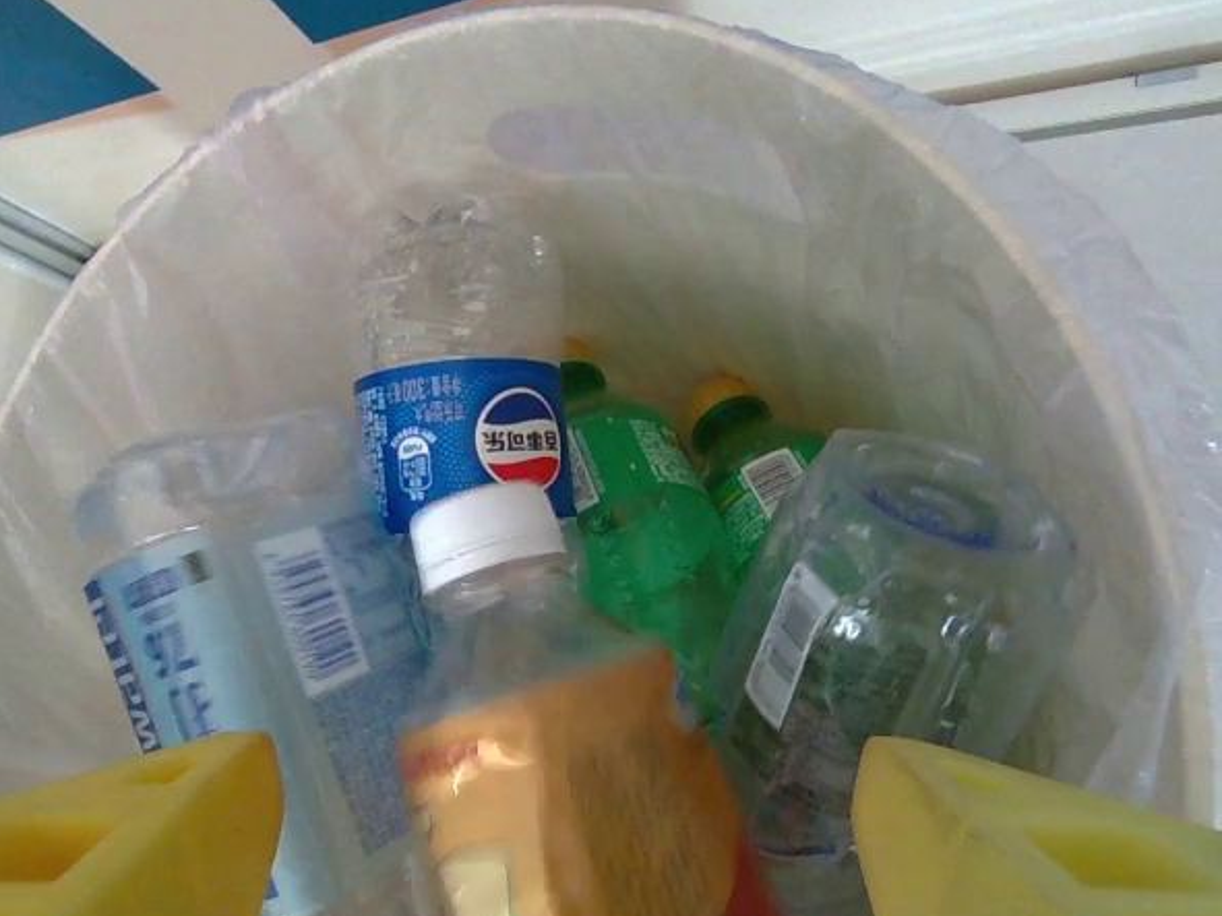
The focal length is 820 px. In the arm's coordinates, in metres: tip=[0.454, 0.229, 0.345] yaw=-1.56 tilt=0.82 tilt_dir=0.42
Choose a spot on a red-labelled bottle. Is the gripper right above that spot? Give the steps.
Red-labelled bottle: pixel (582, 795)
Going straight down, the gripper lands at: (691, 751)
Offset right in the picture ≈ -0.014 m
Offset up in the picture ≈ -0.007 m
Picture right, in the arm's axes = (cos(yaw), sin(yaw)) = (cos(-1.56), sin(-1.56)) = (0.011, -1.000)
Picture up, in the arm's axes = (-sin(yaw), cos(yaw)) = (1.000, 0.011)
Move = offset right × picture right + offset up × picture up = -0.014 × (0.011, -1.000) + (-0.007) × (1.000, 0.011) = (-0.007, 0.014) m
Target = tip + move = (0.454, 0.229) + (-0.007, 0.014) = (0.447, 0.243) m
Length of the move = √((-0.007)² + 0.014²) = 0.016 m
Lined up (within 0.02 m)? 0.016 < 0.02, so yes
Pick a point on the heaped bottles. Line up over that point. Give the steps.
Heaped bottles: pixel (457, 431)
Going straight down, the gripper lands at: (691, 751)
Offset right in the picture ≈ -0.057 m
Offset up in the picture ≈ 0.072 m
Picture right, in the arm's axes = (cos(yaw), sin(yaw)) = (cos(-1.56), sin(-1.56)) = (0.011, -1.000)
Picture up, in the arm's axes = (-sin(yaw), cos(yaw)) = (1.000, 0.011)
Move = offset right × picture right + offset up × picture up = -0.057 × (0.011, -1.000) + 0.072 × (1.000, 0.011) = (0.071, 0.058) m
Target = tip + move = (0.454, 0.229) + (0.071, 0.058) = (0.525, 0.287) m
Length of the move = √(0.071² + 0.058²) = 0.092 m
Lined up to begin with (within 0.02 m)? 0.092 ≥ 0.02, so no
